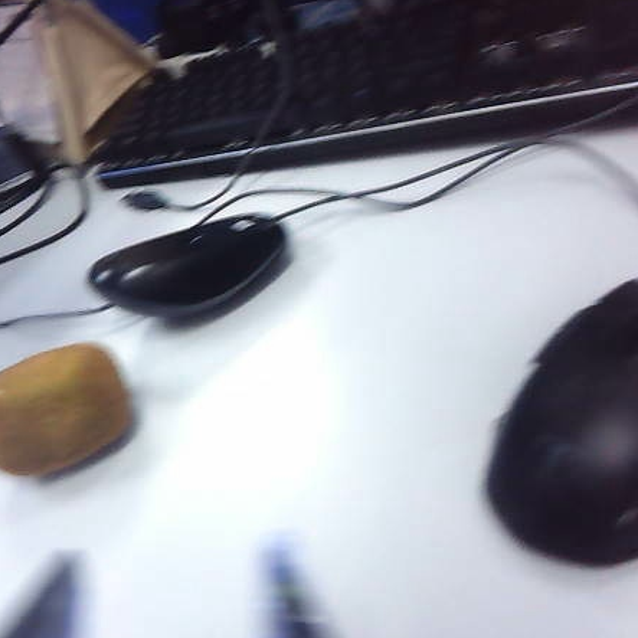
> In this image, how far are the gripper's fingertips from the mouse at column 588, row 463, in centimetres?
approx 15.1 cm
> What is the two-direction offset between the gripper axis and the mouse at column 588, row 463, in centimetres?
11.2 cm to the right, then 6.0 cm down
